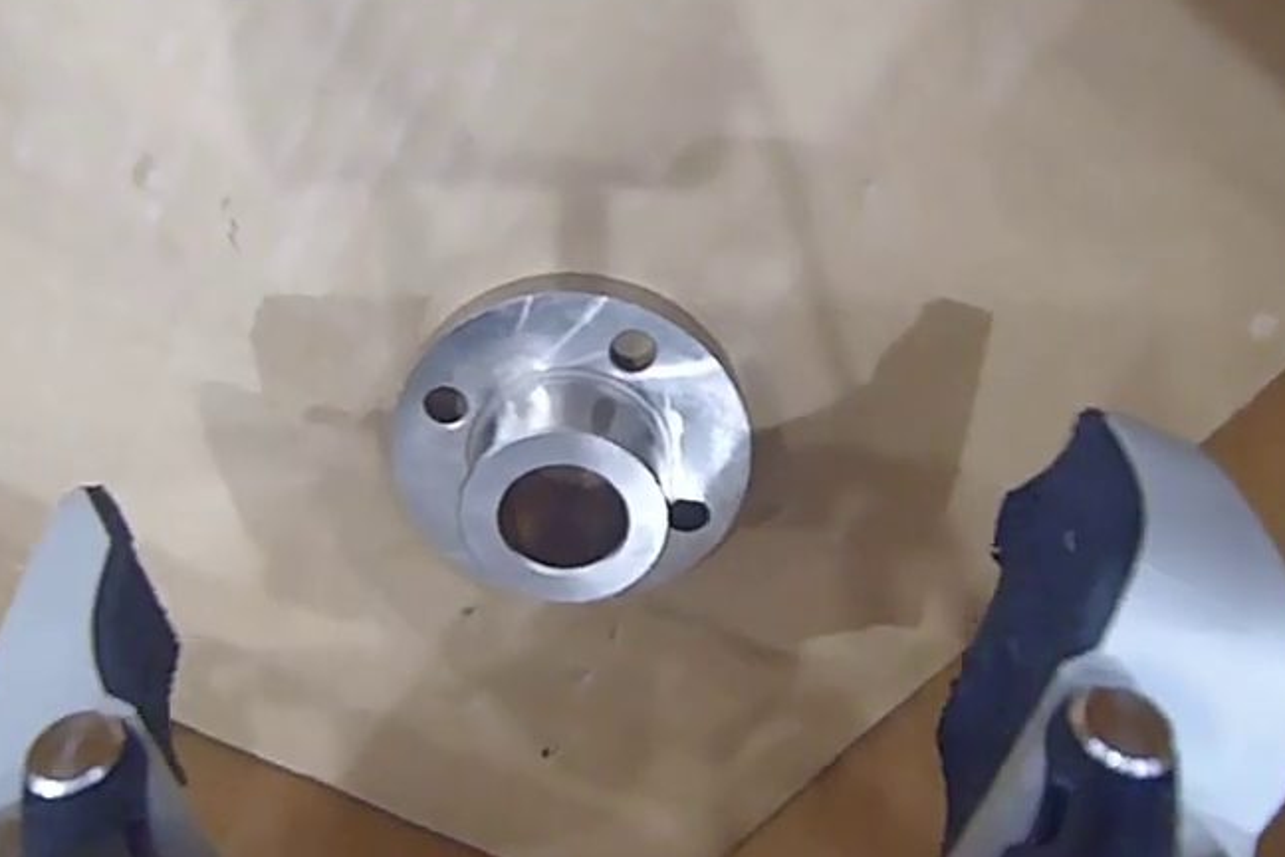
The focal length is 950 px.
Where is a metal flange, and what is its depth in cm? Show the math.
Pixel: (574, 455)
Opposite edges: (387, 438), (752, 438)
Size in pixels = 752 − 387 = 365 px
Physical size ≈ 5.6 cm
Depth = focal length × physical size / size in pixels = 950 × 5.6 / 365 = 14.6 cm
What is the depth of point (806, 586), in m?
0.168
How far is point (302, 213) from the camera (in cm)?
13.6
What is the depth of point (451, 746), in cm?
19.3
